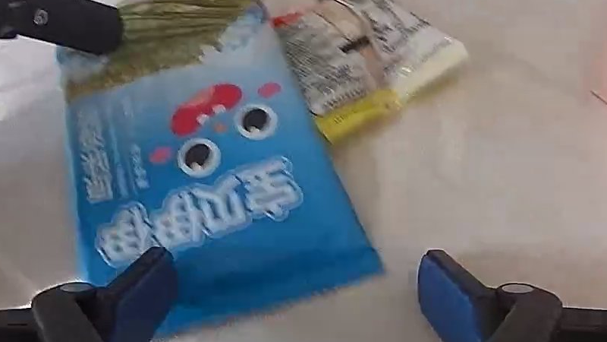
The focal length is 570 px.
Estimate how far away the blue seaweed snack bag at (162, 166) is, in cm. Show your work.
Physical size ≈ 8.1 cm
Edge pixels: (76, 193), (311, 121)
Apparent size = √((311 − 76)² + (193 − 121)²) = 246 px
Depth = focal length × physical size / apparent size = 570 × 8.1 / 246 = 18.8 cm
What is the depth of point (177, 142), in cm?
18.2
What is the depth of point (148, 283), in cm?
11.6
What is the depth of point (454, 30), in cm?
23.7
